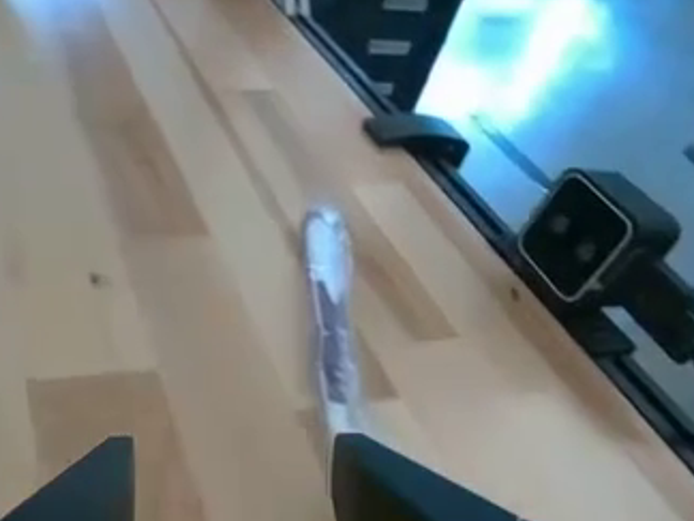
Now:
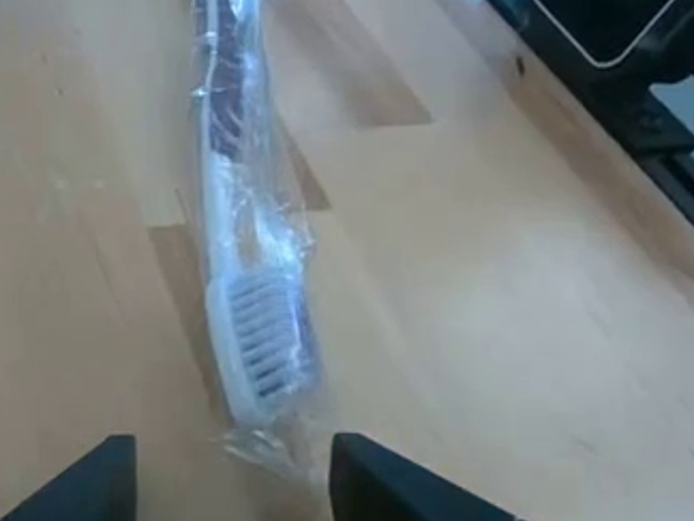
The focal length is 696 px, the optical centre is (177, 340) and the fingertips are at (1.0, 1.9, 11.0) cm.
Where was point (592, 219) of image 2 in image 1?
[564, 401]
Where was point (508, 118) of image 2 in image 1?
[507, 333]
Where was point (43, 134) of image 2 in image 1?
[225, 349]
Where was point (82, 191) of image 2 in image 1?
[254, 387]
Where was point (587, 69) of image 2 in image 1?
[559, 301]
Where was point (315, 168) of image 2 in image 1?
[388, 371]
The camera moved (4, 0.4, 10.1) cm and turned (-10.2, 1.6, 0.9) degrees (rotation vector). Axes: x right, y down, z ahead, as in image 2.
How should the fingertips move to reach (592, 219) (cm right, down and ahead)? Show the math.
Match in image 1: (564, 401)
Lens distortion: small
Without the rotation = (564, 401) rotated by (10.2, -1.6, -0.9) degrees = (539, 271)
Parallax in x = 539 - 592 = -53 px
Pixels from centre = 539 - 177 = 362 px
Depth = (focal length * move right - pixels from centre * move ahead) / parallax = (696 * 4 - 362 * 10.1) / (-53) = (2784 - 3656.2) / (-53) = -872.2 / (-53) = 16.5 cm
Right of the camera = (x - centre x) * depth / focal length = (592 - 177) * 16.5 / 696 = 9.8 cm
Down from the camera = (y - centre y) * depth / focal length = (219 - 340) * 16.5 / 696 = -2.9 cm
Offset = (right, down, depth) - fingertips = (9.8, -2.9, 16.5) - (1.0, 1.9, 11.0) = (8.8, -4.8, 5.5) cm
Would the fingertips close on that exact spot? no
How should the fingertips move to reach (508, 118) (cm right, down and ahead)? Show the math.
Match in image 1: (507, 333)
Lens distortion: small
Without the rotation = (507, 333) rotated by (10.2, -1.6, -0.9) degrees = (488, 203)
Parallax in y = 203 - 118 = 85 px
Pixels from centre = 203 - 340 = -137 px
Depth = (focal length * move down - pixels from centre * move ahead) / parallax = (696 * 0.4 - (-137) * 10.1) / 85 = (278.4 - (-1383.7)) / 85 = 1662.1 / 85 = 19.6 cm
Right of the camera: about 9.4 cm
Down from the camera: about -6.3 cm
Offset = (right, down, depth) - fingertips = (9.4, -6.3, 19.6) - (1.0, 1.9, 11.0) = (8.4, -8.2, 8.6) cm
Would the fingertips close on that exact spot? no
